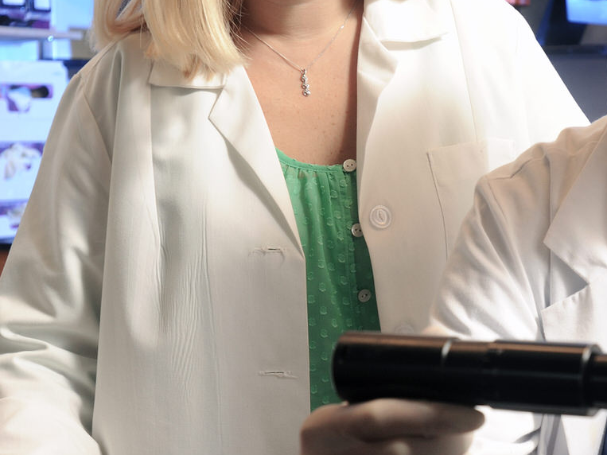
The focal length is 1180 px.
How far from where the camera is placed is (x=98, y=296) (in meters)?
1.63

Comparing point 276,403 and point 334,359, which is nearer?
point 334,359

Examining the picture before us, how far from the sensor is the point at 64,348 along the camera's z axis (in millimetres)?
1608

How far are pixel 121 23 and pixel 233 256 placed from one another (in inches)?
15.5

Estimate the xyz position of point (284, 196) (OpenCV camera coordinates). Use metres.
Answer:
(-0.02, -0.04, 1.57)

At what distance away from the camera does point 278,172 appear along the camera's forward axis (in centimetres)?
159

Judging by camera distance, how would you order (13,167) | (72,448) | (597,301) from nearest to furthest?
(597,301) < (72,448) < (13,167)

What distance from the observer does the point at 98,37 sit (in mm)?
1735

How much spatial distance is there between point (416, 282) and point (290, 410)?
0.75 feet

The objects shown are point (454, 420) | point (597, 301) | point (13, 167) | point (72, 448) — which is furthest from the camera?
point (13, 167)

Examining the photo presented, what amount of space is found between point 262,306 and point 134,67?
1.25ft

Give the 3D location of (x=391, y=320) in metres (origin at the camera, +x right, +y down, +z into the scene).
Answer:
(0.11, 0.12, 1.50)

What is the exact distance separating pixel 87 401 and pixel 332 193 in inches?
16.7

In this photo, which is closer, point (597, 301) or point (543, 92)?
point (597, 301)

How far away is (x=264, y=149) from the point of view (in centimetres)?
159

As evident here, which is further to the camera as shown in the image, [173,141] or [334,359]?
[173,141]

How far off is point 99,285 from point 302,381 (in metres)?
0.31

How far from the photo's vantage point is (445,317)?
1.26m

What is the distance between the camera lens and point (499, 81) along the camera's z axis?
65.9 inches

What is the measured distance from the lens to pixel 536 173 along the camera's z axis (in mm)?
1362

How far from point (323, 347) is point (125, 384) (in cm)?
26

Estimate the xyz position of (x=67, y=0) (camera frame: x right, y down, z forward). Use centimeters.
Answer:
(-108, -105, 558)

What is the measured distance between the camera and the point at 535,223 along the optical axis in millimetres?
1313
